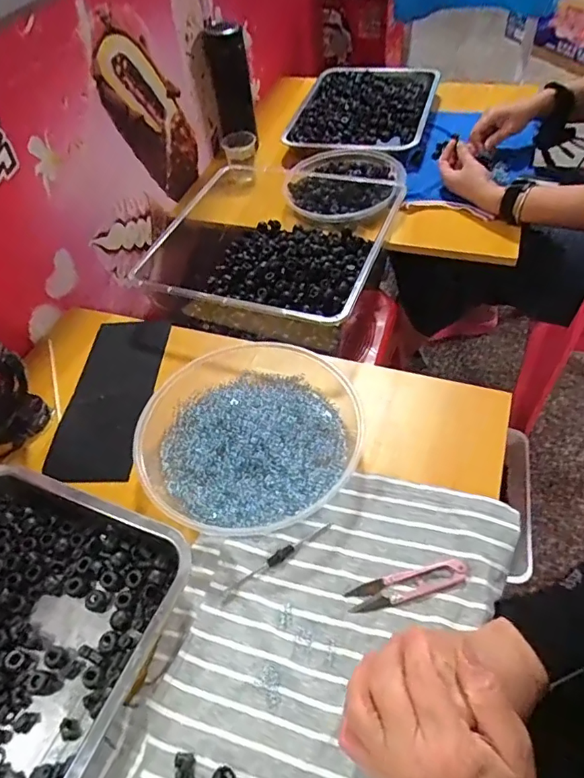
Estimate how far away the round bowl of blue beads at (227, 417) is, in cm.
52.6
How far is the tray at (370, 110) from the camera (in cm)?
105.2
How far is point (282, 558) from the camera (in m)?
0.448
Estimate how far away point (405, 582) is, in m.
0.423
